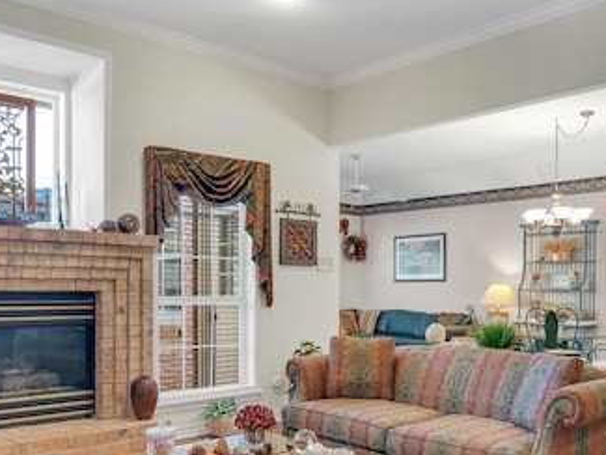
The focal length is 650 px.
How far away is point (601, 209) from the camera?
7726 mm

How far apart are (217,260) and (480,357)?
101 inches

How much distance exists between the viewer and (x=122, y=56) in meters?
5.00

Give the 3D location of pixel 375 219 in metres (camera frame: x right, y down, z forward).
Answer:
(1.23, -0.13, 10.78)

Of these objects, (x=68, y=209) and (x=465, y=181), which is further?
(x=465, y=181)

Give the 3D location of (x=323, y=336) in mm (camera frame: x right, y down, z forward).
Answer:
(197, 1007, 5888)

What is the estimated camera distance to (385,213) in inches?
418

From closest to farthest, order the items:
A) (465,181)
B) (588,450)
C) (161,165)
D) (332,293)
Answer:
(588,450) < (161,165) < (332,293) < (465,181)

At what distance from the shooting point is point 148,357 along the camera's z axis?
4.75 m

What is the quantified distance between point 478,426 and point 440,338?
1692 mm

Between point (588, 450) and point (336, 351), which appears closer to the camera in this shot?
point (588, 450)

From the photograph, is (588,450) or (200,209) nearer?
(588,450)

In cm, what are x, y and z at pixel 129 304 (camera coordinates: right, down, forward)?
(-122, 56, 472)

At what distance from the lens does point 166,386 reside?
5101 millimetres

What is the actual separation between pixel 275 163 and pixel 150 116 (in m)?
1.15

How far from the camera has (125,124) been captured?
4.95m

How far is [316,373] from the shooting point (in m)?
4.07

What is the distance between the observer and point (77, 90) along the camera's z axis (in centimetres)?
519

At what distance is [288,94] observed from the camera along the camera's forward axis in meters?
5.89

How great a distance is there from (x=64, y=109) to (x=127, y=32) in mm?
766

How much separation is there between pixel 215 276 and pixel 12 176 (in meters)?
1.64

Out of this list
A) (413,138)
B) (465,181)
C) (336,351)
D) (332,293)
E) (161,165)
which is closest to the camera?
(336,351)

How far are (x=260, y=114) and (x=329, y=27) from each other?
107cm
